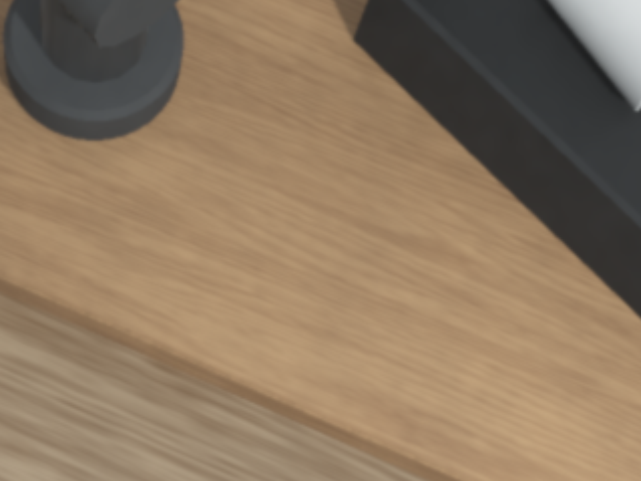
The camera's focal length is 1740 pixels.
Could you estimate how far the spot at (x=569, y=139) is from the camera? Give it in m.
0.954 metres
the cup located at (x=637, y=3) vs the spot at (x=31, y=323), which is further away
the spot at (x=31, y=323)
Check whether the distance from the camera to the spot at (x=203, y=230) exceeds 0.5 metres.
yep
